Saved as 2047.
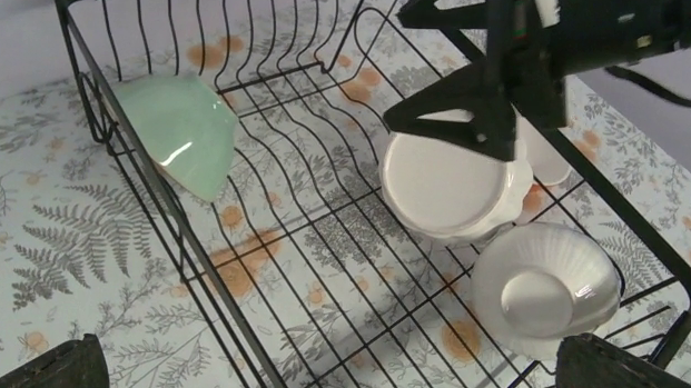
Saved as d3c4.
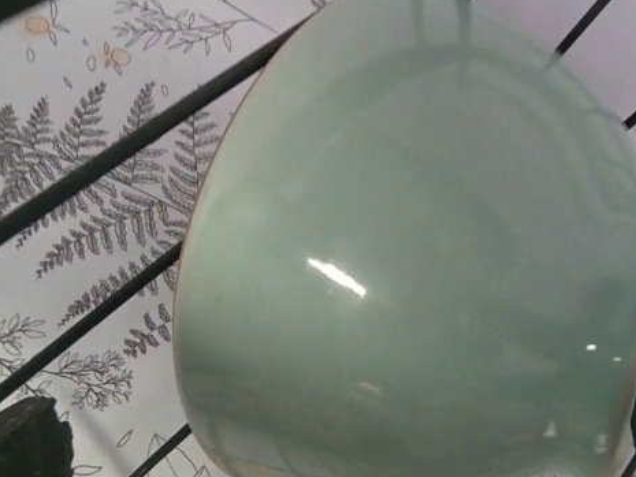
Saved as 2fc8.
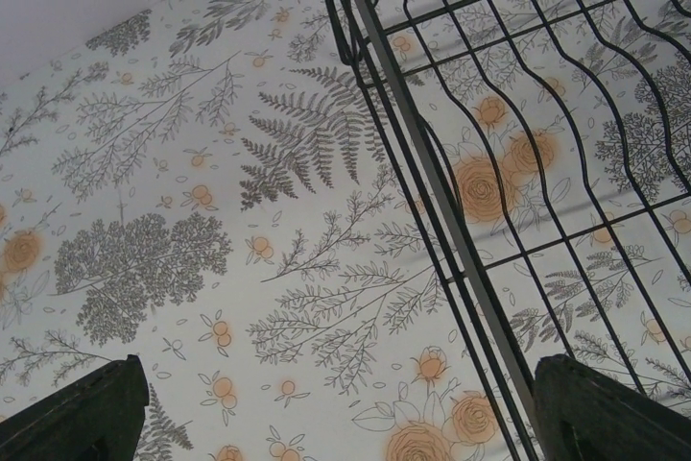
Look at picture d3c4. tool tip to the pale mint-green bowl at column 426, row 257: 3 cm
